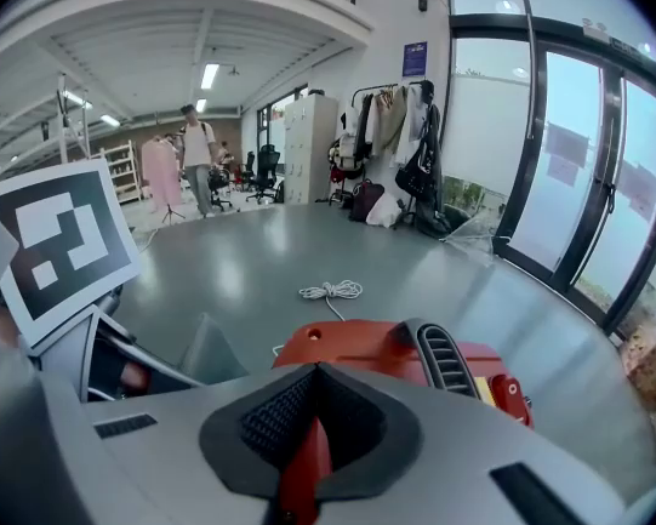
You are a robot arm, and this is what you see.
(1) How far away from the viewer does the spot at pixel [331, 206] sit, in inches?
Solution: approx. 93.4 inches
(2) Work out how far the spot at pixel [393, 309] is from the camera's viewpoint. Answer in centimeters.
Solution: approx. 78.6 centimeters
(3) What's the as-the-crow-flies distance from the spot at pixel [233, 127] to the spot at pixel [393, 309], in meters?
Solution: approx. 7.091 meters
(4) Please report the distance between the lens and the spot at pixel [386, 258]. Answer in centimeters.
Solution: approx. 122.2 centimeters
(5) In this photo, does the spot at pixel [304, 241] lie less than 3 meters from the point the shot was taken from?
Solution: yes
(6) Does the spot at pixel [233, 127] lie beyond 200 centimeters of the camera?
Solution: yes
